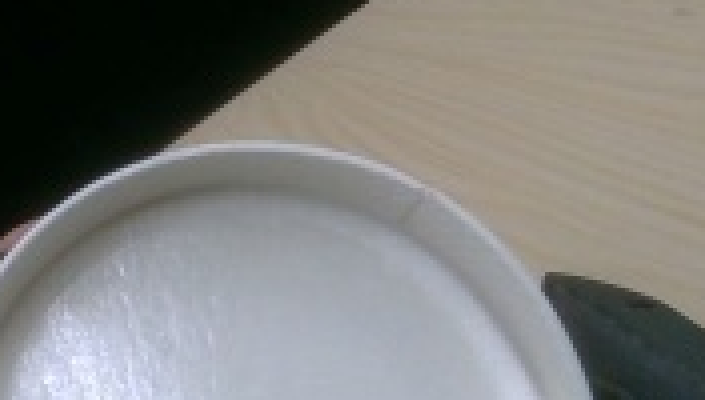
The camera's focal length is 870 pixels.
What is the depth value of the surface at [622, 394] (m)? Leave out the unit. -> 0.088
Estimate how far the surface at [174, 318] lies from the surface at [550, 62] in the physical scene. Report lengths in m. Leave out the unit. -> 0.385
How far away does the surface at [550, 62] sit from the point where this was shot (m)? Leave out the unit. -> 0.444
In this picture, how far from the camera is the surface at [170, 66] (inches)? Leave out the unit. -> 27.9
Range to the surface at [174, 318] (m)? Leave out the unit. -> 0.082
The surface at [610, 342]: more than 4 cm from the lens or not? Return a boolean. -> True
